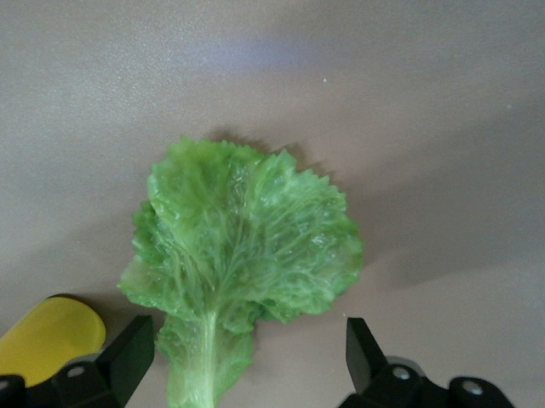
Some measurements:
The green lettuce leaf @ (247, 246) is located 4.0 cm from the end effector's fingertips.
